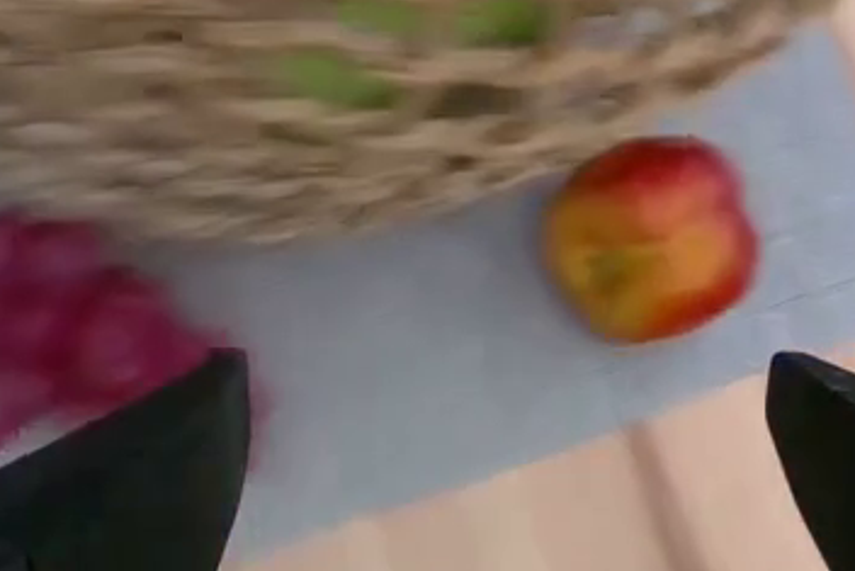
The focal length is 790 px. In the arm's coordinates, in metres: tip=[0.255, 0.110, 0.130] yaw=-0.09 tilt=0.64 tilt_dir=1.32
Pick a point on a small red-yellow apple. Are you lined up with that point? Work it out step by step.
Small red-yellow apple: pixel (649, 236)
Going straight down, the gripper lands at: (428, 429)
Offset right in the picture ≈ 0.059 m
Offset up in the picture ≈ 0.051 m
Picture right, in the arm's axes = (cos(yaw), sin(yaw)) = (cos(-0.09), sin(-0.09)) = (0.996, -0.090)
Picture up, in the arm's axes = (-sin(yaw), cos(yaw)) = (0.090, 0.996)
Move = offset right × picture right + offset up × picture up = 0.059 × (0.996, -0.090) + 0.051 × (0.090, 0.996) = (0.063, 0.045) m
Target = tip + move = (0.255, 0.110) + (0.063, 0.045) = (0.318, 0.155) m
Distance to move = √(0.063² + 0.045²) = 0.077 m
Lined up (within 0.02 m)? 0.077 ≥ 0.02, so no
